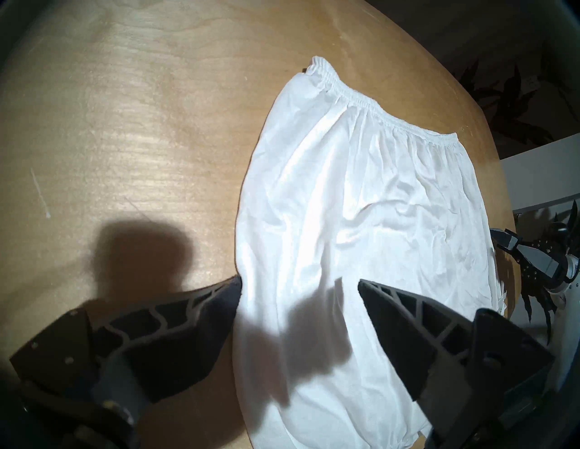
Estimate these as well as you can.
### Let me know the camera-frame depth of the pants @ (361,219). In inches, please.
6.0 in.

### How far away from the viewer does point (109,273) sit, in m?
Close to 0.081 m.

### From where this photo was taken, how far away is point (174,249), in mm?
Looks like 96 mm.

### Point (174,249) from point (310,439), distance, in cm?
Roughly 12.9 cm in a straight line.

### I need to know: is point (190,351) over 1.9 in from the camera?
yes

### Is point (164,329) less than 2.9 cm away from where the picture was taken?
no

